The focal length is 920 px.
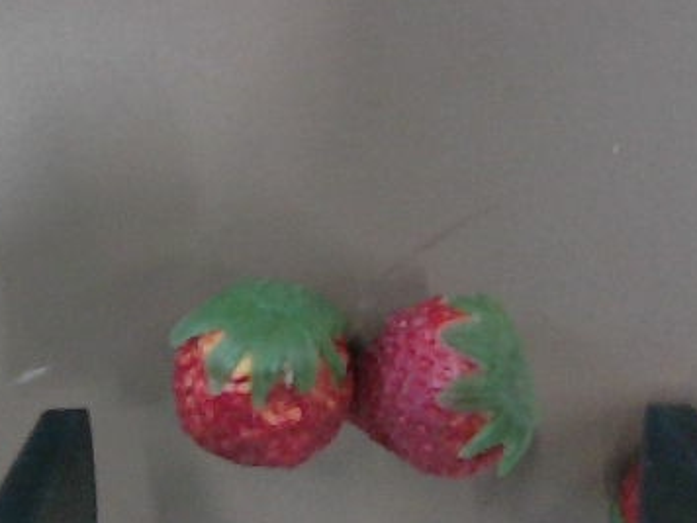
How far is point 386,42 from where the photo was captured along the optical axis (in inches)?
6.22

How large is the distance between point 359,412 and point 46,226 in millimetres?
65

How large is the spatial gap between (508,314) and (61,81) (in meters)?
0.09

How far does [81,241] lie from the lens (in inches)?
6.28

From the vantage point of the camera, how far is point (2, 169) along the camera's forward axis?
15.2 centimetres

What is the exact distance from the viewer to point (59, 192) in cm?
15.6

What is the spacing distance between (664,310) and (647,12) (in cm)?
6.0

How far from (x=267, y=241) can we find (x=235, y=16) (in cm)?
4.1

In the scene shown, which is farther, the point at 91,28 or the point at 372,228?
the point at 372,228

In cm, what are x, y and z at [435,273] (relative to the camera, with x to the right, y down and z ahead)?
(1.6, 0.2, 17.6)

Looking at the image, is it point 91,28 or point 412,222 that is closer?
point 91,28

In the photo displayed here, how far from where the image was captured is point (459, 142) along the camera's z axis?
0.17 metres

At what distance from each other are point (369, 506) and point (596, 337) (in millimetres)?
57

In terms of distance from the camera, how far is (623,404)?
0.20m

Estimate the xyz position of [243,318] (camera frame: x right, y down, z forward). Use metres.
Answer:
(-0.017, 0.009, 0.151)

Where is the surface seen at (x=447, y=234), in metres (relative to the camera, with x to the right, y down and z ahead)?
(0.018, -0.005, 0.174)

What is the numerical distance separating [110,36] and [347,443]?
0.09 meters

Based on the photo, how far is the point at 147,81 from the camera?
5.99 inches

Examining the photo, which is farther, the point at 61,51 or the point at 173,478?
the point at 173,478

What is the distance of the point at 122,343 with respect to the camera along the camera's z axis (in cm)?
16.8

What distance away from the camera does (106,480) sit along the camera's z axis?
6.97 inches
